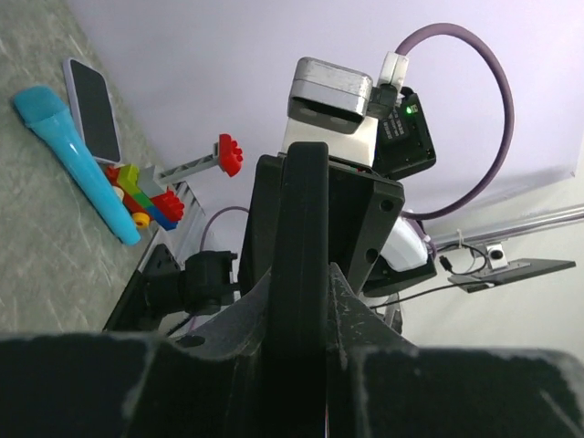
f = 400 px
In camera coordinates, the spot at 150,319 has a depth of 61.3 centimetres.
Along the camera's viewing axis, the spot at 213,70 is 70.7 centimetres out.
The spot at 1,289 lies at roughly 41.6 centimetres from the camera.
Of the two, the spot at 398,267 and the spot at 246,99, the one nearest the camera is the spot at 398,267.
The spot at 566,186 lies at roughly 91.9 centimetres from the camera.
From where the picture was taken, the spot at 321,74 is about 20.5 centimetres away.
